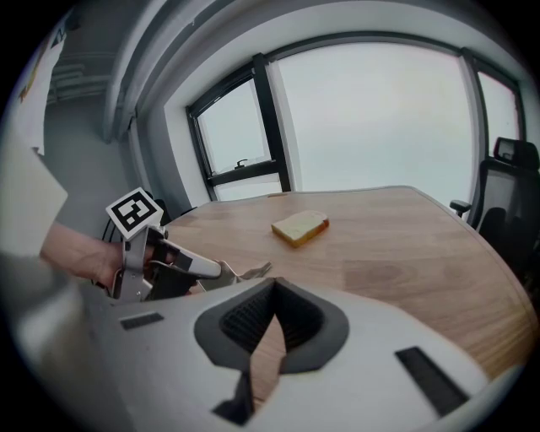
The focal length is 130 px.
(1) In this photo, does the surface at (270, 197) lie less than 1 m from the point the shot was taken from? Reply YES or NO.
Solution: YES
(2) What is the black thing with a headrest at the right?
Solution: It is an office chair.
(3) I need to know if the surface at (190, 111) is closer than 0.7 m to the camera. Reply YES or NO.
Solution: NO
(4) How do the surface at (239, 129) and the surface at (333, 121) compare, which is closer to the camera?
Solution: the surface at (333, 121)
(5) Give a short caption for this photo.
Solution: A wrist-camera view of a table by large windows, with a slice of bread on it and a second hand-held gripper at the left.
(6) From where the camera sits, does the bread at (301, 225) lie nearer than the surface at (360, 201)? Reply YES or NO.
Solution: YES
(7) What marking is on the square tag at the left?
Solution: It has a black-and-white blocky marker pattern, like a fiducial tag.
